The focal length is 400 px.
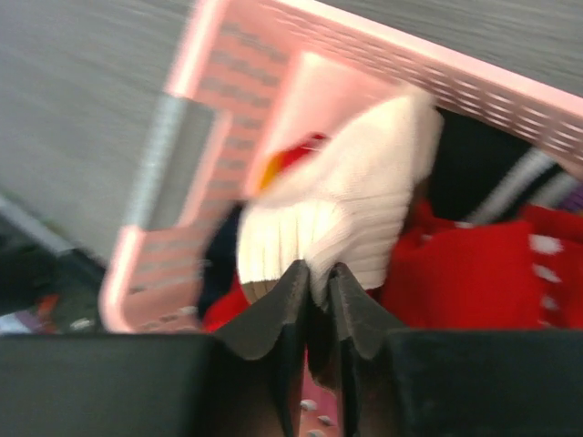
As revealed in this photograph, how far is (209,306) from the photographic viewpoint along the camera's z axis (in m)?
0.236

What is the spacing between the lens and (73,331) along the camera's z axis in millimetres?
386

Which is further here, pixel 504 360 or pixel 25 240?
pixel 25 240

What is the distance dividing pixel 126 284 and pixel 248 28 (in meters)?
0.162

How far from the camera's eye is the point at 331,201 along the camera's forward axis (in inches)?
5.43

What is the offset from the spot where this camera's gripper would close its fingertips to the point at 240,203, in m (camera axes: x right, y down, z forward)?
(-0.045, -0.030, 0.129)

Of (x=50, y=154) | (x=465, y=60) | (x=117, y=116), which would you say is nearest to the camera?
(x=465, y=60)

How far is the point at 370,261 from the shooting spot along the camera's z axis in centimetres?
14.4

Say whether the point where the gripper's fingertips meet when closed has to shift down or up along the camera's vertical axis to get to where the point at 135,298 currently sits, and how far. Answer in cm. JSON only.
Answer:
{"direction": "down", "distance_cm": 3.0}

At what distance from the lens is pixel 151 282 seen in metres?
0.259

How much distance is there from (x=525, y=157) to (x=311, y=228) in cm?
13.5

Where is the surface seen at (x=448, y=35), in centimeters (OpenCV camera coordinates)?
(9.1, -10.6, 22.1)

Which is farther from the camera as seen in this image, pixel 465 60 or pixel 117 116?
pixel 117 116

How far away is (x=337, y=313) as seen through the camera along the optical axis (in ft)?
0.306

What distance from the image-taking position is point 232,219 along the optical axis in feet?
0.873

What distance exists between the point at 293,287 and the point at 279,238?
0.031 metres

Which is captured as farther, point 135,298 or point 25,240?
point 25,240

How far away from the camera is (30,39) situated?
406 millimetres

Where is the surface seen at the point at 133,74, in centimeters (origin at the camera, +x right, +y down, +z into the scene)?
(-13.2, -12.1, 34.3)

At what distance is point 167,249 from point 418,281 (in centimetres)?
16.8

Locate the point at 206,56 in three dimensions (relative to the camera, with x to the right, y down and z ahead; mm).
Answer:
(-42, -82, 204)

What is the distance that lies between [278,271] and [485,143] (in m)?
0.137

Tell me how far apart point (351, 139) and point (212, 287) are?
134 millimetres

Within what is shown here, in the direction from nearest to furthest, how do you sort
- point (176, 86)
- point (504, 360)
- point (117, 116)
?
point (504, 360) → point (176, 86) → point (117, 116)

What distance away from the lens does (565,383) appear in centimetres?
2.9

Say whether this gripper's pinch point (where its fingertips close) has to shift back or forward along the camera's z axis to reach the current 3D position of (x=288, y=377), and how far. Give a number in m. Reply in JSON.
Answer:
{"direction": "back", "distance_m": 0.069}

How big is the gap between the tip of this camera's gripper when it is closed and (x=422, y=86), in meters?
0.119
